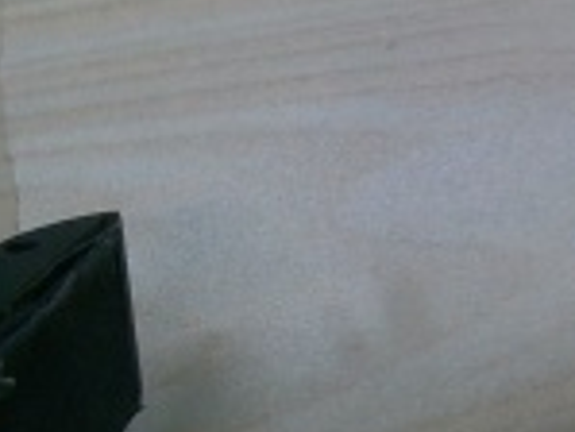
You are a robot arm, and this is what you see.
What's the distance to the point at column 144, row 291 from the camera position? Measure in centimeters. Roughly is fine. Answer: About 12 cm from the camera.
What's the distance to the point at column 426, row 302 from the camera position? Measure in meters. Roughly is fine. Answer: Close to 0.11 m.
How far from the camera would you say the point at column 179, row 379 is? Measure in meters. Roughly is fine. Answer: Roughly 0.11 m from the viewpoint.
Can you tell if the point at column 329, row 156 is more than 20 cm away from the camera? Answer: no
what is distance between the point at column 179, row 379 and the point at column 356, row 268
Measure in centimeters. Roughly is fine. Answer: Around 3 cm.
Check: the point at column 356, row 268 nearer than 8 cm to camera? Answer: no
